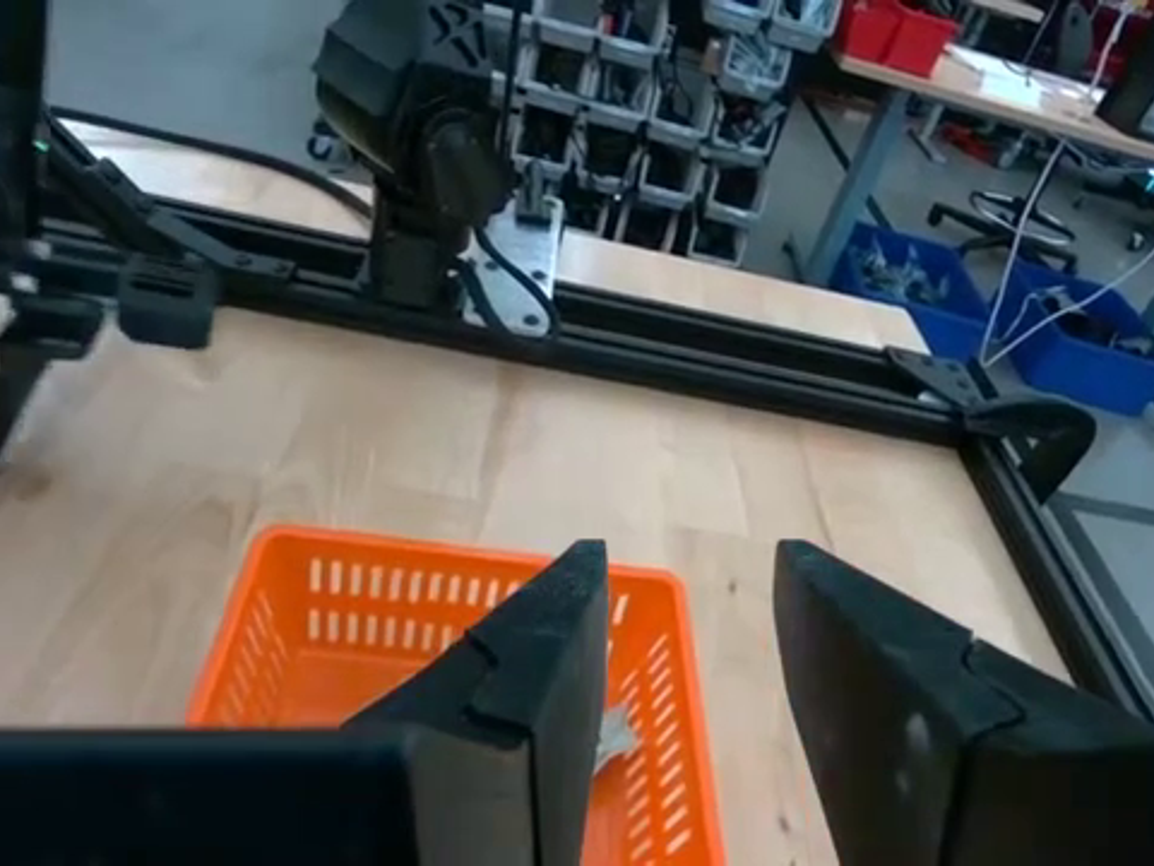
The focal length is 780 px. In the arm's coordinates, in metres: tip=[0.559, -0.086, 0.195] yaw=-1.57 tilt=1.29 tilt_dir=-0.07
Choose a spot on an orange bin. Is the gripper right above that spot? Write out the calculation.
Orange bin: at (354, 602)
Where the gripper would land: below the picture
Gap right in the picture ≈ -0.070 m
Gap up in the picture ≈ 0.113 m
Picture right, in the arm's axes = (cos(yaw), sin(yaw)) = (cos(-1.57), sin(-1.57)) = (0.001, -1.000)
Picture up, in the arm's axes = (-sin(yaw), cos(yaw)) = (1.000, 0.001)
Move = gap right * picture right + gap up * picture up = -0.070 * (0.001, -1.000) + 0.113 * (1.000, 0.001) = (0.113, 0.070) m
Goal = tip + move = (0.559, -0.086) + (0.113, 0.070) = (0.672, -0.016) m
Length of the move = sqrt(0.113^2 + 0.070^2) = 0.133 m
Lined up (within 0.02 m)? 0.133 >= 0.02, so no
